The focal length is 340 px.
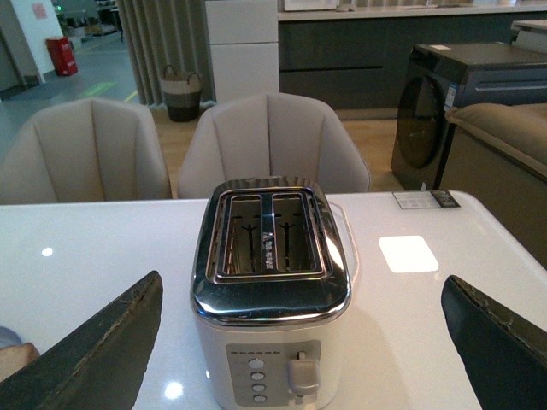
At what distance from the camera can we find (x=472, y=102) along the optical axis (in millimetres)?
1637

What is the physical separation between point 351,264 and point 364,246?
63 mm

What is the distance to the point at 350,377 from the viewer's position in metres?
0.426

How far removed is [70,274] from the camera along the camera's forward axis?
598mm

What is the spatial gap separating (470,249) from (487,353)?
2.122ft

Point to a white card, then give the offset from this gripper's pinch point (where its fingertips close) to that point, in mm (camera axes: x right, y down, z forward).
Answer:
[408, 252], offset (245, 59, 533)

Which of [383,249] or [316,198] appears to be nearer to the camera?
[316,198]

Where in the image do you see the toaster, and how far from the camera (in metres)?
(268, 281), 0.310 metres

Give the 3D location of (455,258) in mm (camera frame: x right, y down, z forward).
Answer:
(335, 91, 620)

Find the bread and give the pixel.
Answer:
[13, 354]

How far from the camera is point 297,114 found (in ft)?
3.006

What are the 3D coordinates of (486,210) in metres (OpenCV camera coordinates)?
(0.473, 0.004, 0.750)

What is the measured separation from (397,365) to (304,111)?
0.668 metres

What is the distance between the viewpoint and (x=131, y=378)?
0.082 meters

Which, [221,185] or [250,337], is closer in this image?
[250,337]

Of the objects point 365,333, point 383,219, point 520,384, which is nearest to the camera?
point 520,384

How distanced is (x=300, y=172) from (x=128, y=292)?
2.886 ft

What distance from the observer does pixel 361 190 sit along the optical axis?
0.879m

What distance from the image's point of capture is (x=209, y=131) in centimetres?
87.8

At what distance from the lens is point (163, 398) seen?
1.335ft
